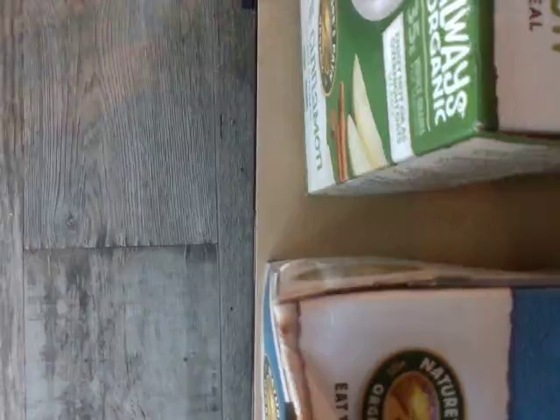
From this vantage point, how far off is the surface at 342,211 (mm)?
About 303mm.
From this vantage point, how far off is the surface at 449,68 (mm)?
About 113mm.
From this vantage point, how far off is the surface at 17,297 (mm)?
About 364mm.
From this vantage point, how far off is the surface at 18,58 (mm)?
About 369mm.
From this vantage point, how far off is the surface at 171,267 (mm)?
About 373mm.
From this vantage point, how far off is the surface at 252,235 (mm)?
About 379mm.
